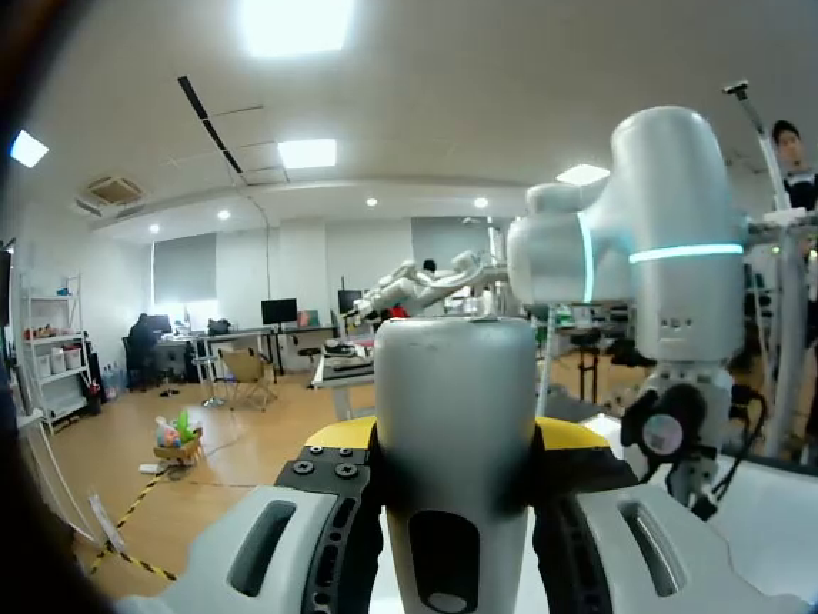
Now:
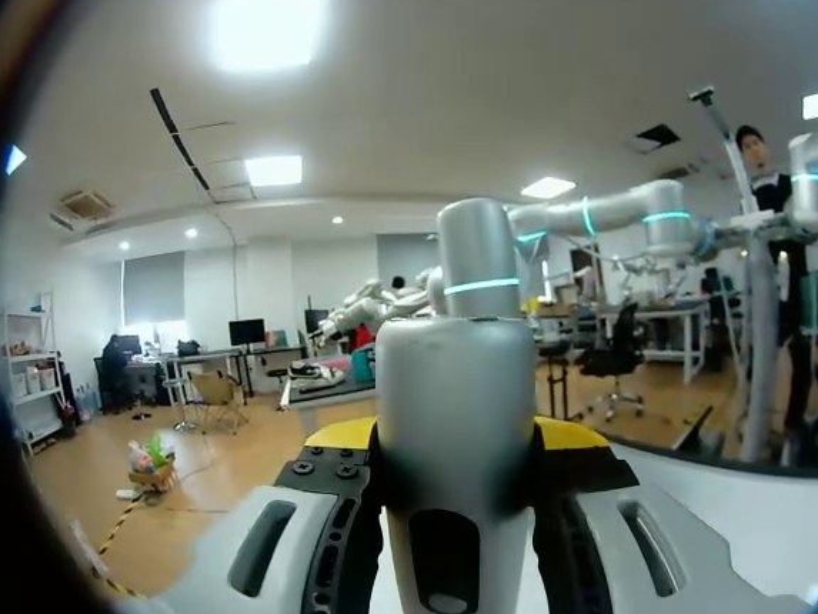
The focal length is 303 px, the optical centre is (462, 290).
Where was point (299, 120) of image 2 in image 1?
[333, 104]
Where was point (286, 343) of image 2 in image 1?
[318, 323]
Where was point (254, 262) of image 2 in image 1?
[287, 243]
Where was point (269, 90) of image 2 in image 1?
[301, 75]
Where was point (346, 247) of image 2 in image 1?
[380, 229]
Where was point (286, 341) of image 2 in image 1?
[318, 321]
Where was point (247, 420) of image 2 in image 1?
[276, 397]
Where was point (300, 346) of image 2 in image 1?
[332, 326]
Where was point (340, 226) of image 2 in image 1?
[374, 208]
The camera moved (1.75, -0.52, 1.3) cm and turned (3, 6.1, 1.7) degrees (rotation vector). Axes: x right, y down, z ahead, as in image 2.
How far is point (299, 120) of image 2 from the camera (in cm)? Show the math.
In image 1: (333, 104)
Lens distortion: too large to triangulate
Depth by eye ≈ 185.9 cm
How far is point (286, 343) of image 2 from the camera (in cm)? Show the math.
In image 1: (318, 323)
Lens distortion: too large to triangulate
Depth by eye ≈ 401.3 cm
